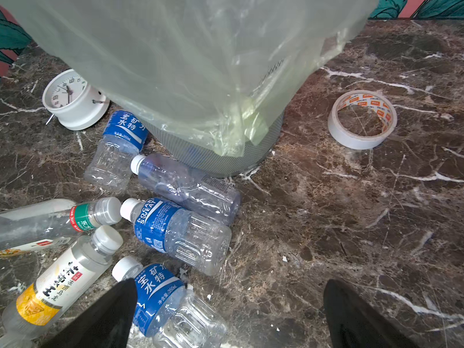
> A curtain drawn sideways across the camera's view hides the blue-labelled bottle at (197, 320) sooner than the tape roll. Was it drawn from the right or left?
left
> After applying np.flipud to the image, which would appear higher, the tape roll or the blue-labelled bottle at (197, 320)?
the blue-labelled bottle
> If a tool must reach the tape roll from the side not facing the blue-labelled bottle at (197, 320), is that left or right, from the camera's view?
right
